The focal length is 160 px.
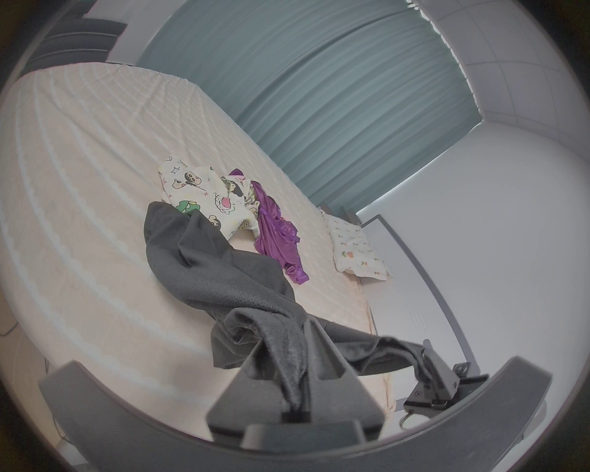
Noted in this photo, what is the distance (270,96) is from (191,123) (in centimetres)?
105.4

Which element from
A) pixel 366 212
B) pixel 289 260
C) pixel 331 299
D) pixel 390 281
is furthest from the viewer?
pixel 366 212

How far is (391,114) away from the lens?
118.5 cm

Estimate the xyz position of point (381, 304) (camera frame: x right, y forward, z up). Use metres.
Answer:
(0.556, 0.888, -0.435)

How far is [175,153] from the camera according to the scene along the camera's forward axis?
366mm

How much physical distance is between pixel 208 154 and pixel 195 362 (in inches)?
24.24

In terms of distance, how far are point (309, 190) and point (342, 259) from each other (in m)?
1.01

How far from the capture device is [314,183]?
5.466ft

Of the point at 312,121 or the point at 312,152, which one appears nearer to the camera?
the point at 312,121

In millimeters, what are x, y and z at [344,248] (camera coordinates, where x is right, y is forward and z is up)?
(336, 1030, -81)

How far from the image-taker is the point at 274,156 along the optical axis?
1498 mm

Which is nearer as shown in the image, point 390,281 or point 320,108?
point 390,281

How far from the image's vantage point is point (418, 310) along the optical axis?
0.70 metres

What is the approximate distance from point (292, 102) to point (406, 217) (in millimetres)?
1460

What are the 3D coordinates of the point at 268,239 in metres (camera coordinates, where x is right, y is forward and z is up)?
(-0.071, 0.439, -0.011)

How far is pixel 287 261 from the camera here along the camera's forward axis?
47.2 centimetres

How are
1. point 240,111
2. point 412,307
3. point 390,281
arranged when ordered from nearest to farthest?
point 412,307, point 390,281, point 240,111

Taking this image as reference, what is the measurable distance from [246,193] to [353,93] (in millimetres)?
1545

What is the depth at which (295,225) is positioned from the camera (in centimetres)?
78.7

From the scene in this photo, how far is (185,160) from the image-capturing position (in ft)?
1.27

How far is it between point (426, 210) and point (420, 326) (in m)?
0.94

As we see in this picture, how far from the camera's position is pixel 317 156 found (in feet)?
4.89

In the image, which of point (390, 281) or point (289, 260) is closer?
point (289, 260)
